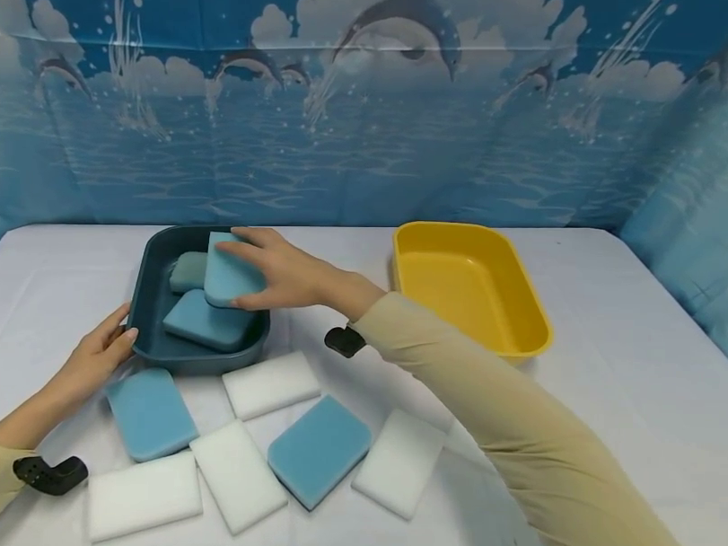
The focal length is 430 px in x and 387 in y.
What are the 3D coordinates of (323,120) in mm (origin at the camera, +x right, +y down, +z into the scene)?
(-53, -220, 558)

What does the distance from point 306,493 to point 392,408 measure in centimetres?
13.8

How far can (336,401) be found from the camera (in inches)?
18.25

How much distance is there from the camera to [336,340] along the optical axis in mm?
445

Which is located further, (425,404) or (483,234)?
(483,234)

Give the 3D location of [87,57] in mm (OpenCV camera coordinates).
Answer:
(-314, -277, 439)

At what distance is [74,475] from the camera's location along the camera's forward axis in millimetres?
345

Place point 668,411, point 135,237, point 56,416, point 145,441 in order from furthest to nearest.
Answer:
1. point 135,237
2. point 668,411
3. point 145,441
4. point 56,416

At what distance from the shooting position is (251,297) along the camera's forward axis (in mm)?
430

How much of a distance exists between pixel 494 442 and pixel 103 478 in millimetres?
349

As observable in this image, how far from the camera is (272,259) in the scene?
0.42m

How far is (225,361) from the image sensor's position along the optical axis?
0.48 meters

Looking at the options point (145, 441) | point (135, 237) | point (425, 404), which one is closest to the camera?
point (145, 441)

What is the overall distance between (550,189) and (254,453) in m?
0.60

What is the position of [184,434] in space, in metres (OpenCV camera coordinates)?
(-0.181, 0.185, 0.409)

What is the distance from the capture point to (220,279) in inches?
17.56

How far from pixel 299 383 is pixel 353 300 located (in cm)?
15.1

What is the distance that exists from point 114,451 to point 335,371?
26.1cm

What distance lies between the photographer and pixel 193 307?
50.6cm

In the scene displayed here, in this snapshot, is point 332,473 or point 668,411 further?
point 668,411

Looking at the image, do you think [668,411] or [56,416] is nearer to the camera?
[56,416]

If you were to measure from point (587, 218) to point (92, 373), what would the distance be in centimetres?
78.5

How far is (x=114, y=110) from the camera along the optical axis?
1.590 feet
